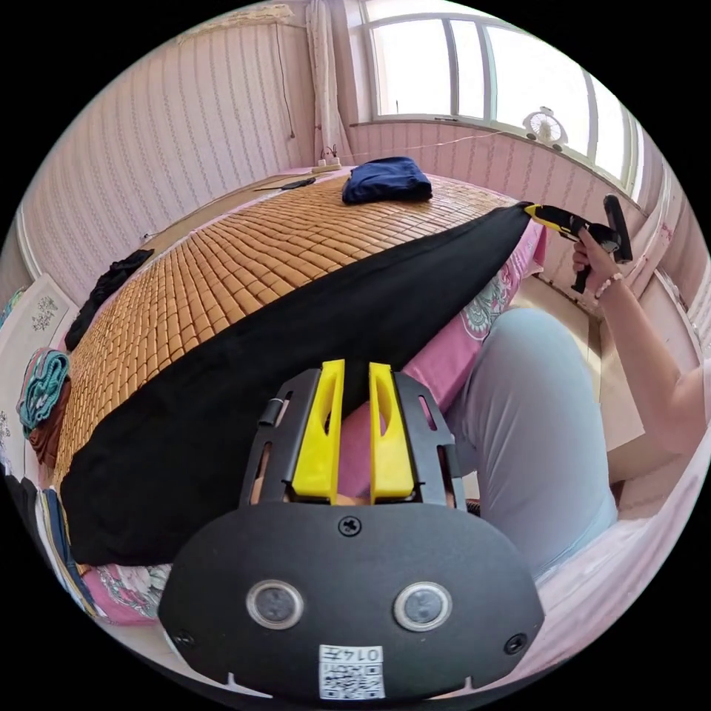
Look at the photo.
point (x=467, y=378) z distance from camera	30.7 centimetres
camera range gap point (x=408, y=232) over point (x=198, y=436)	22.7 centimetres
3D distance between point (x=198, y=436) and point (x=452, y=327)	31.6 centimetres
